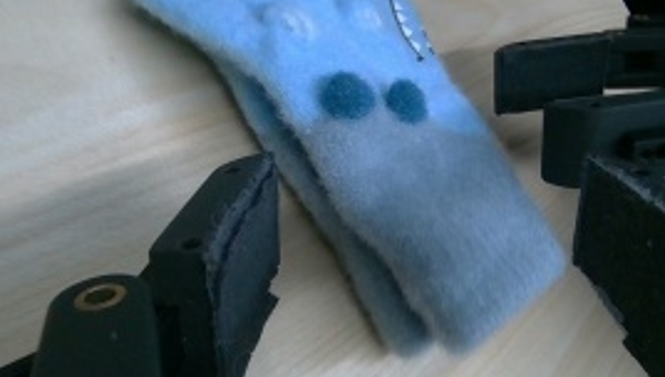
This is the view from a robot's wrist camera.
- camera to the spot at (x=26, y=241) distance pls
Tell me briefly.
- Estimated at 0.101 meters.
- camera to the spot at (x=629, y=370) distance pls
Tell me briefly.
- Estimated at 0.205 meters.
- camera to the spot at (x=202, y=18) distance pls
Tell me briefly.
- Estimated at 0.123 meters.
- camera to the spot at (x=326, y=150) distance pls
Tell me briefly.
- Estimated at 0.122 meters.
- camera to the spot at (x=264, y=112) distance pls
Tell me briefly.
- Estimated at 0.130 meters.
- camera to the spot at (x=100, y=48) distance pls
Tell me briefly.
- Estimated at 0.122 meters.
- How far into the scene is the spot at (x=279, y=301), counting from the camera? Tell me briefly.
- Around 0.125 meters.
